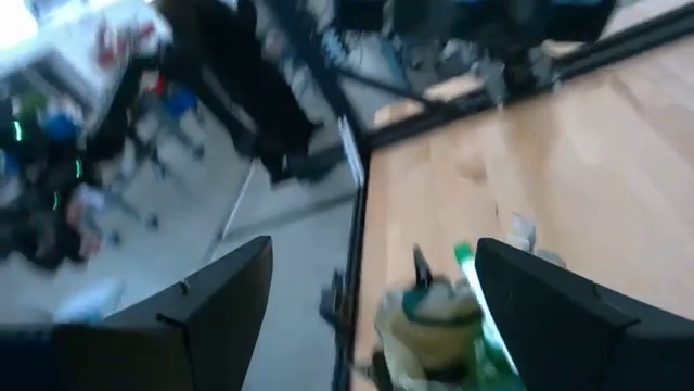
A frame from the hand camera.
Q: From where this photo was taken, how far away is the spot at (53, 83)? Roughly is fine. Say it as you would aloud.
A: three hundred eighty-six centimetres
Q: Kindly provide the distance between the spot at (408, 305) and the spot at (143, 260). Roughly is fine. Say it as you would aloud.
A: three hundred twenty centimetres
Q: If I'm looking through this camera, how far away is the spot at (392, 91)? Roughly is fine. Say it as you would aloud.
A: seventy-four centimetres
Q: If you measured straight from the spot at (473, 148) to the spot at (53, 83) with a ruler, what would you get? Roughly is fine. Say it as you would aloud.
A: four hundred eighty-five centimetres
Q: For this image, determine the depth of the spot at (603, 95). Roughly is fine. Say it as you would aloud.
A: sixty-one centimetres
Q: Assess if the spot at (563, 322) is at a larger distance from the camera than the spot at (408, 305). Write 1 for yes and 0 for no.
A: 0
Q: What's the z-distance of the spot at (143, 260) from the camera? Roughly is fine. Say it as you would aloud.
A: two hundred ninety-seven centimetres
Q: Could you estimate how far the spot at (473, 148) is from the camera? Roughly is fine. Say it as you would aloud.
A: sixty-seven centimetres
